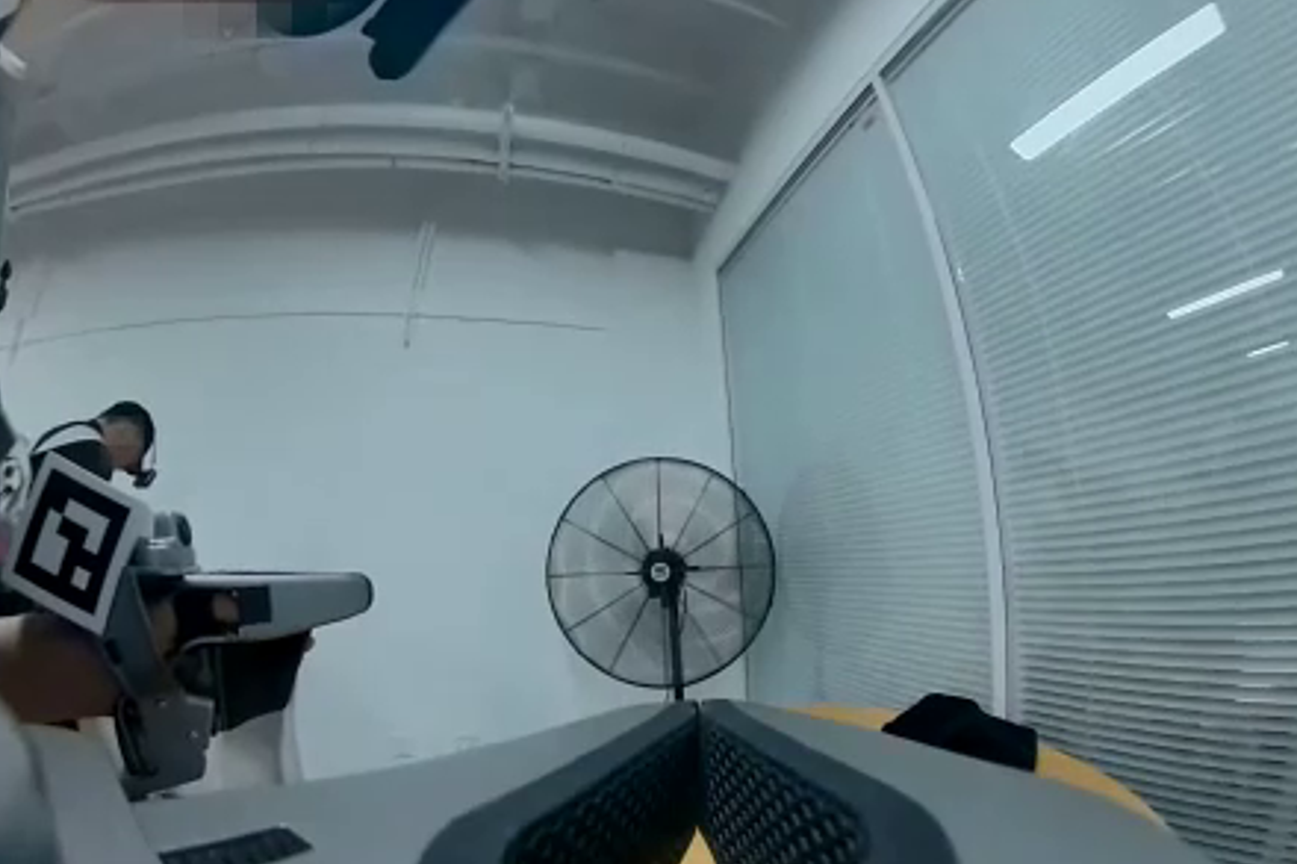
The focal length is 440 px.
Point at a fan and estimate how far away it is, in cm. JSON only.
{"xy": [661, 558], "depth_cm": 144.2}
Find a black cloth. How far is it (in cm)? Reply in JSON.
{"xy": [941, 720], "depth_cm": 56.0}
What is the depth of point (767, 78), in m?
1.570
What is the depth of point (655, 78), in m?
1.703
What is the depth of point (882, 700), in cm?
103.7
